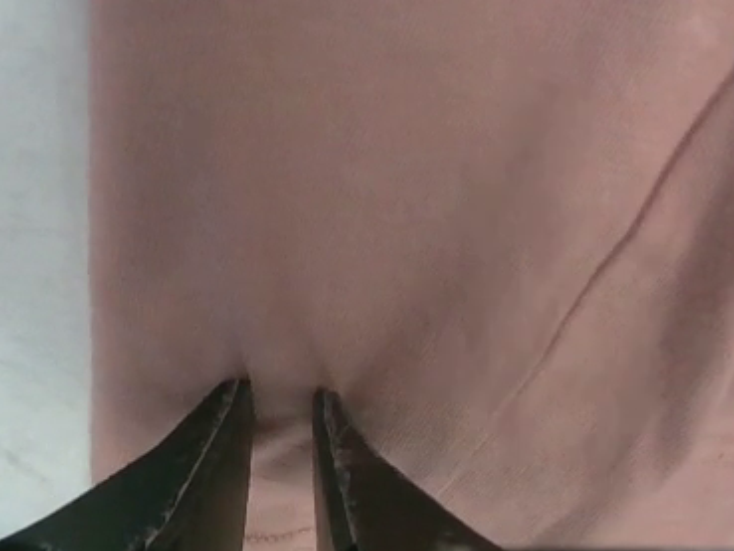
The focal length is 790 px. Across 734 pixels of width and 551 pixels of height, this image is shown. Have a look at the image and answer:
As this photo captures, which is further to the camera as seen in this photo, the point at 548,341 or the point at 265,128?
the point at 548,341

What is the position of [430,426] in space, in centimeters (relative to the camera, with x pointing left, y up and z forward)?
(-1.2, -3.0, 15.6)

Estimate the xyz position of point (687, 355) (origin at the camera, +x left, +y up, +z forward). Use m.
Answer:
(-0.062, -0.016, 0.157)

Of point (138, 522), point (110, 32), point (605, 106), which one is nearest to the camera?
point (138, 522)

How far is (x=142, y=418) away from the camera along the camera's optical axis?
5.80 inches

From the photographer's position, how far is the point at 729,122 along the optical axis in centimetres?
13.0

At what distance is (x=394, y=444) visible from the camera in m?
0.157

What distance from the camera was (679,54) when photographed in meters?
0.121

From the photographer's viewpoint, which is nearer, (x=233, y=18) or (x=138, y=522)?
(x=138, y=522)

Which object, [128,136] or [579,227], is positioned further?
[579,227]

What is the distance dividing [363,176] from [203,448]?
0.162 ft

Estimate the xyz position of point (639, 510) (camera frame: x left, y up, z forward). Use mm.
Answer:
(-63, -55, 184)

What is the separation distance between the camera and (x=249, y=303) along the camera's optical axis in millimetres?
133

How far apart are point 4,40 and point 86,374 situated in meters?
0.062

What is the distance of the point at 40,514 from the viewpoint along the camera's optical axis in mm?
162

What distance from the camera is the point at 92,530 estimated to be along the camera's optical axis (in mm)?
76

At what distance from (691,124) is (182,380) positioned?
0.317ft

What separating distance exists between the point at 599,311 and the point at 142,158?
3.45 inches

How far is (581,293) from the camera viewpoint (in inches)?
5.75

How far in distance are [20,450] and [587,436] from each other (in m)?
0.117

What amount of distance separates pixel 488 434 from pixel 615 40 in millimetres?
80

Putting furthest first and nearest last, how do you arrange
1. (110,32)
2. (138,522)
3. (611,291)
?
(611,291), (110,32), (138,522)

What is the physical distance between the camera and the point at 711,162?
134 millimetres
